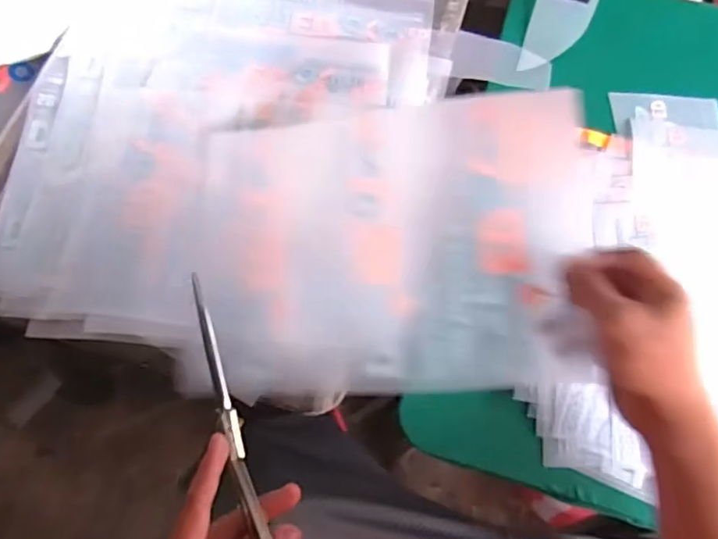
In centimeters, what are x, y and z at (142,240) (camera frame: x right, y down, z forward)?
(-19.3, -2.5, 52.4)

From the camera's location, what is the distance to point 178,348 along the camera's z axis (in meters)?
0.490

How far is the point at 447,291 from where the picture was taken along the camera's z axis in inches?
18.23

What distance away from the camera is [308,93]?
589 millimetres

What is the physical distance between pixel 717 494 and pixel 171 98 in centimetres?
56.4

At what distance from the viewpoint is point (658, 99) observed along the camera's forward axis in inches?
23.44

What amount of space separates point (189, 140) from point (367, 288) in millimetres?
238

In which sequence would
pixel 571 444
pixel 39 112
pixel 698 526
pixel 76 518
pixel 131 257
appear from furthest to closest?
pixel 76 518
pixel 39 112
pixel 131 257
pixel 571 444
pixel 698 526

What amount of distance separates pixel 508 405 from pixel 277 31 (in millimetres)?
447

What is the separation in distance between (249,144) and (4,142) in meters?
0.253

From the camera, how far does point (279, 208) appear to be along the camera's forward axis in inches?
20.55

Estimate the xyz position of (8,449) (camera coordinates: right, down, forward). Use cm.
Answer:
(-74.8, 38.4, 126.4)

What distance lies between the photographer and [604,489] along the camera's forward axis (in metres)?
0.452

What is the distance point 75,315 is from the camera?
20.02 inches

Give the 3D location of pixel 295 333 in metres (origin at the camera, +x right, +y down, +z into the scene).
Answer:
(-0.053, 0.054, 0.490)

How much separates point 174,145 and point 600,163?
41.5 cm

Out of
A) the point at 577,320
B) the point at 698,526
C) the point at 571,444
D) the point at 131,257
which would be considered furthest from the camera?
the point at 131,257

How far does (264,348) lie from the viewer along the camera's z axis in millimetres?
490

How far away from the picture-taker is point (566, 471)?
1.498ft

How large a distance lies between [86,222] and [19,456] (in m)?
0.981

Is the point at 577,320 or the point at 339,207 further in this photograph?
the point at 339,207

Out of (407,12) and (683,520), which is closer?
(683,520)
